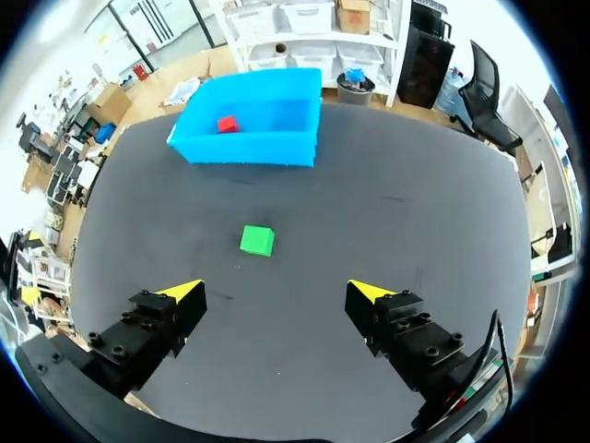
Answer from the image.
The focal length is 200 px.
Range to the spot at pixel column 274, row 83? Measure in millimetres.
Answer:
289 mm
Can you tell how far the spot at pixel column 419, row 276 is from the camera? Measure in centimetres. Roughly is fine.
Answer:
19 cm
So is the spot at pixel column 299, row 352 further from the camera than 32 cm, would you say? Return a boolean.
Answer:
False
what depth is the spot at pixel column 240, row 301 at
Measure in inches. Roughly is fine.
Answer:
9 in
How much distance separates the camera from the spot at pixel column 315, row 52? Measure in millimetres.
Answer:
973 mm
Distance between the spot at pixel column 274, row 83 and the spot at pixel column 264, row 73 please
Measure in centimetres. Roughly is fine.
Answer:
3 cm
